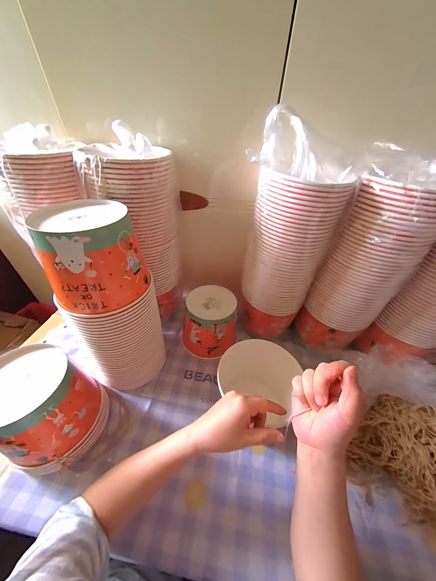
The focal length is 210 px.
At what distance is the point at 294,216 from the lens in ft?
1.188

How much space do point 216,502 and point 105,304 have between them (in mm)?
380

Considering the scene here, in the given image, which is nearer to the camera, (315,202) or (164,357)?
(315,202)

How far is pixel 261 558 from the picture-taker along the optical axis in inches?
12.46

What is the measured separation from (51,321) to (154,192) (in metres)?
0.504

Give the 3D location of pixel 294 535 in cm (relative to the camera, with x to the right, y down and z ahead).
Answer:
(10.2, 32.4, 27.7)

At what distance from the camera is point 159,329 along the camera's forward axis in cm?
50.3

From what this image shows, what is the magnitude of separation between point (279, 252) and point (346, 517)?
38.5 centimetres

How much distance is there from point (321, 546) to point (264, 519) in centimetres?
12.6

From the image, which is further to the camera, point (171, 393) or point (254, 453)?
point (171, 393)

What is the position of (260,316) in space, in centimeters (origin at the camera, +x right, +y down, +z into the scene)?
(11.2, 6.9, 55.4)

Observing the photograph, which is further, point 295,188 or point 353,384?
point 295,188

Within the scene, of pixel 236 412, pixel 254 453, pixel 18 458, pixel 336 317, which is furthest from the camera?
pixel 336 317

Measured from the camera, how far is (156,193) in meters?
0.398

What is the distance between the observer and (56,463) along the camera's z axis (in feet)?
1.165

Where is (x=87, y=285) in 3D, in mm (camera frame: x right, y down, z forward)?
(-190, -8, 305)

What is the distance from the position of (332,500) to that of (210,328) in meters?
0.342

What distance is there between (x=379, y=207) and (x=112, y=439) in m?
0.638

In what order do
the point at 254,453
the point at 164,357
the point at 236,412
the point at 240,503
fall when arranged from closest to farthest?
the point at 236,412, the point at 240,503, the point at 254,453, the point at 164,357

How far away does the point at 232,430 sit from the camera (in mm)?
268

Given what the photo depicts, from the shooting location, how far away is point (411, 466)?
37.2 cm

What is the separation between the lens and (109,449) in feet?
1.330

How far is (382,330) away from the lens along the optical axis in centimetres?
50.2
